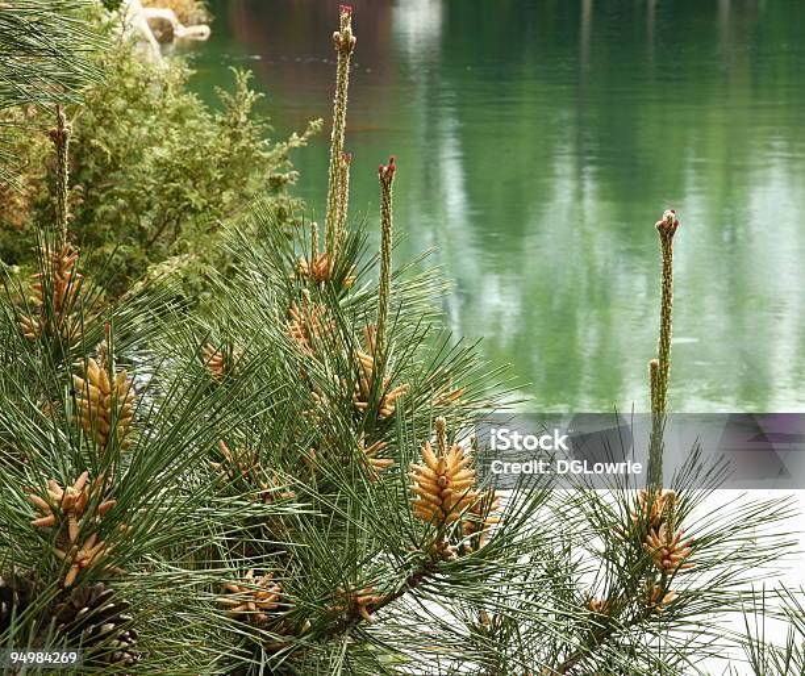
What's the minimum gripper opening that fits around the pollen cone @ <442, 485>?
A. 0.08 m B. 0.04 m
B
